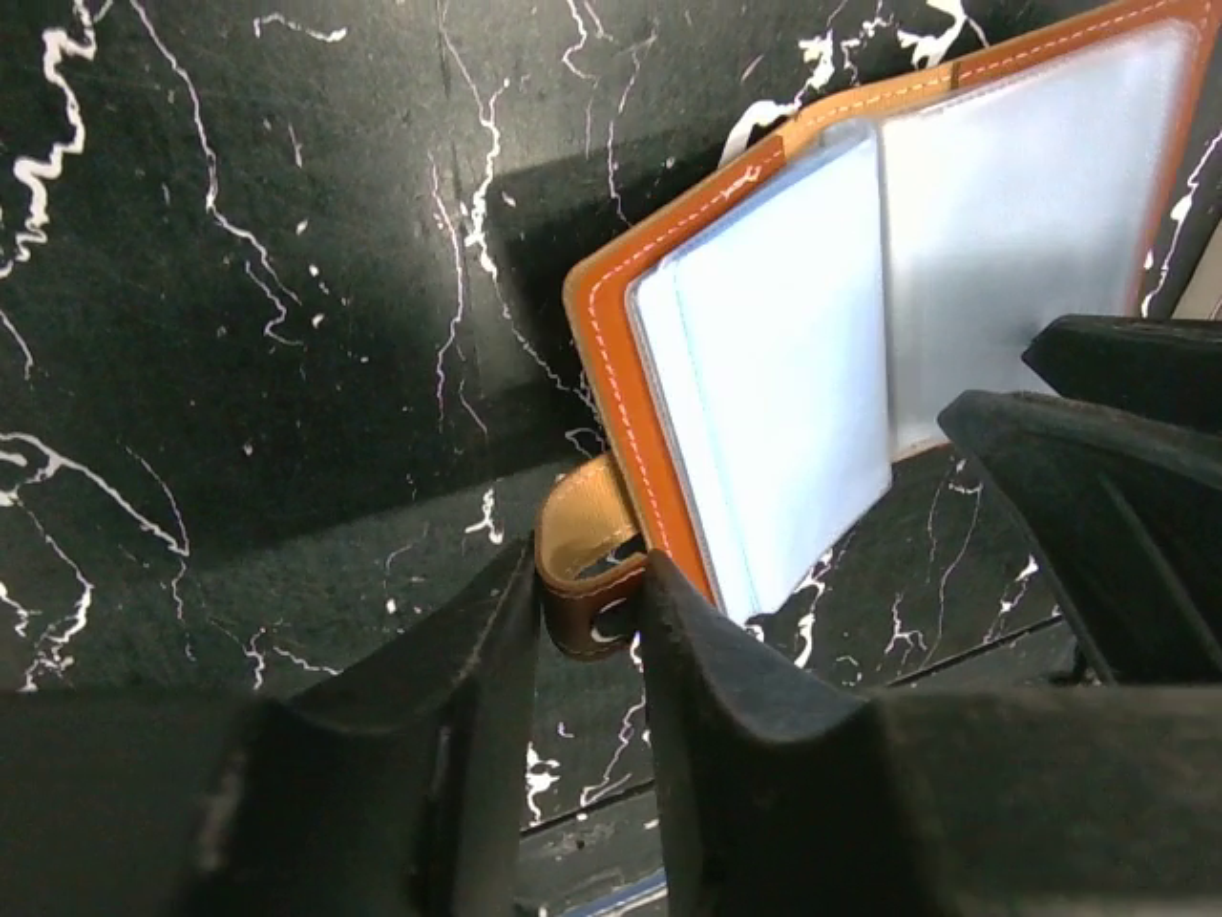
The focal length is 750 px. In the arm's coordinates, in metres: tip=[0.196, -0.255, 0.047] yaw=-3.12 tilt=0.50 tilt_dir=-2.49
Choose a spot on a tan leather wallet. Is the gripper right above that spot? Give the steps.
Tan leather wallet: at (625, 495)
Where the gripper would land: (587, 558)
Offset right in the picture ≈ 0.009 m
Offset up in the picture ≈ 0.011 m
Picture right, in the arm's axes = (cos(yaw), sin(yaw)) = (cos(-3.12), sin(-3.12)) = (-1.000, -0.022)
Picture up, in the arm's axes = (-sin(yaw), cos(yaw)) = (0.022, -1.000)
Move = offset right × picture right + offset up × picture up = 0.009 × (-1.000, -0.022) + 0.011 × (0.022, -1.000) = (-0.009, -0.011) m
Goal = tip + move = (0.196, -0.255) + (-0.009, -0.011) = (0.187, -0.266) m
Distance to move = √((-0.009)² + (-0.011)²) = 0.014 m
Lined up (within 0.02 m)? 0.014 < 0.02, so yes
